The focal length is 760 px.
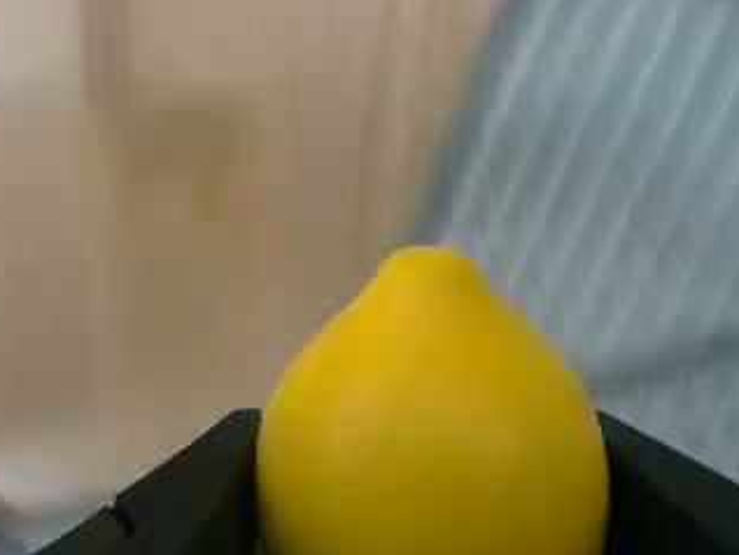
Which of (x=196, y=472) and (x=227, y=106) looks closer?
(x=196, y=472)

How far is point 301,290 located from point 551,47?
73 millimetres

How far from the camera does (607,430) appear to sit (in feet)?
0.318

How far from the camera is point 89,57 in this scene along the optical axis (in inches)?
7.06

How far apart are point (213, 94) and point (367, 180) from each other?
4.1 centimetres

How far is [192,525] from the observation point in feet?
0.231

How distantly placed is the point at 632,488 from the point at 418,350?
1.19 inches

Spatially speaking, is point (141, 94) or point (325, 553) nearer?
point (325, 553)

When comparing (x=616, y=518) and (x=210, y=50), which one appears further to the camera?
(x=210, y=50)

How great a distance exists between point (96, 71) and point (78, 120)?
13mm

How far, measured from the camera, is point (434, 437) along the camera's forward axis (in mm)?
93

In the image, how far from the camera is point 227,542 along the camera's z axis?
8.1 centimetres

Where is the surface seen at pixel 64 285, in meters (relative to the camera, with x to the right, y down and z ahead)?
(-0.076, 0.002, 0.186)

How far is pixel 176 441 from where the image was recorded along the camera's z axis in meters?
0.183

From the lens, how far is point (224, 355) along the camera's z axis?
17.7cm

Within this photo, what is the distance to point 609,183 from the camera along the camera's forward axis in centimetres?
15.1

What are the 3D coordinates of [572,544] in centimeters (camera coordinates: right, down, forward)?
(2.4, 3.1, 8.7)
